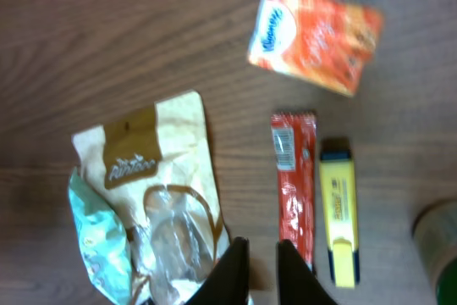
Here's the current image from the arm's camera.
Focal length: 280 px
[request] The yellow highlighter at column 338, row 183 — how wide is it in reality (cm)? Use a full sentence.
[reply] Side to side, the width of the yellow highlighter at column 338, row 183 is about 2.4cm.
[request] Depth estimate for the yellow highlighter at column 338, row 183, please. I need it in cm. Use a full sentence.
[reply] In this image, the depth of the yellow highlighter at column 338, row 183 is roughly 20.6cm.
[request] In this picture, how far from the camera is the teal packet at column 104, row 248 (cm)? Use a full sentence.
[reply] The estimated depth of the teal packet at column 104, row 248 from the camera is 24.6cm.
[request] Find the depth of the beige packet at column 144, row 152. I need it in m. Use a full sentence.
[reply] From where the picture was taken, the beige packet at column 144, row 152 is about 0.242m away.
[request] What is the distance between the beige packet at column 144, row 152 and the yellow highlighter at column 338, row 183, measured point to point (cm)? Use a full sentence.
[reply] The real-world distance between the beige packet at column 144, row 152 and the yellow highlighter at column 338, row 183 is approximately 16.7cm.
